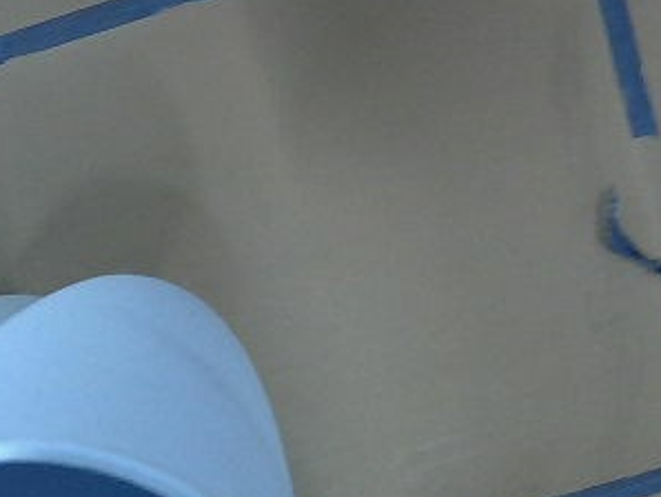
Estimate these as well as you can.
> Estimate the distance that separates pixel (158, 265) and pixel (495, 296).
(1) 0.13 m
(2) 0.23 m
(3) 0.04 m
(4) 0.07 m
(1)
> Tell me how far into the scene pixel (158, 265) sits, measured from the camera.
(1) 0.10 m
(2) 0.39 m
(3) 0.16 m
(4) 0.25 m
(2)
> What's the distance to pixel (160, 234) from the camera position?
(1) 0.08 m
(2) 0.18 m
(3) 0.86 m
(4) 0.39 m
(4)
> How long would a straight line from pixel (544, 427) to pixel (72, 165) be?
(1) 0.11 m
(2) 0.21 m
(2)
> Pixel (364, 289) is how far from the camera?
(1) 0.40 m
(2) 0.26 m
(1)
